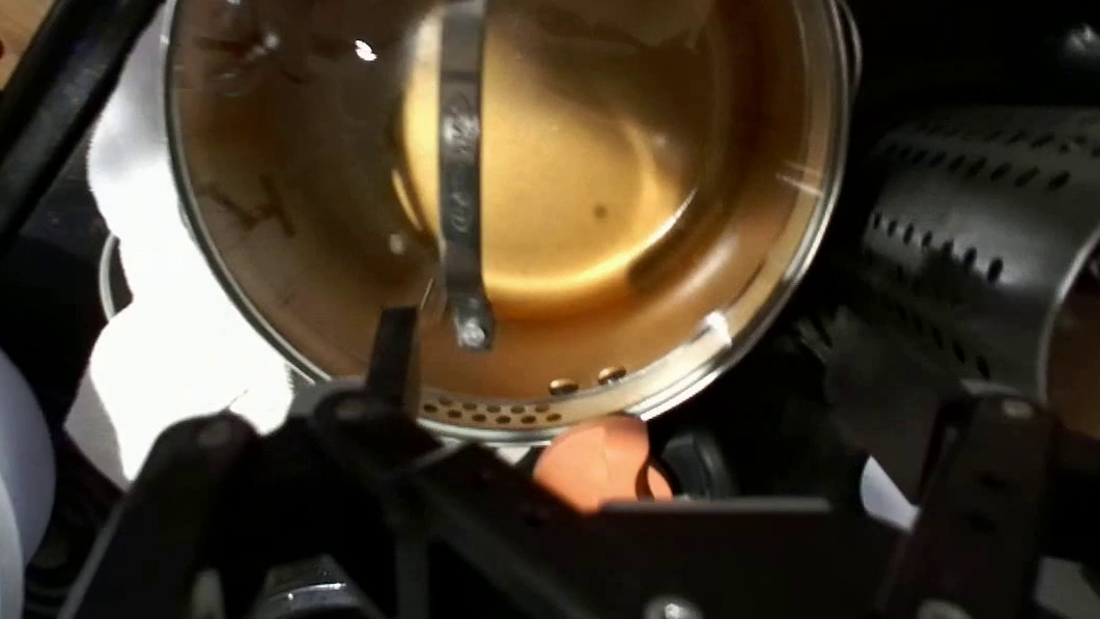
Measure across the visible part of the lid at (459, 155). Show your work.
Physical span ≈ 23.2 cm
Edge pixels: (175, 155), (839, 155)
Span in pixels = 839 - 175 = 664 px
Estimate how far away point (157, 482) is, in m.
0.10
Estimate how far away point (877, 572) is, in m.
0.09
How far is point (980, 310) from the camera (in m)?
0.24
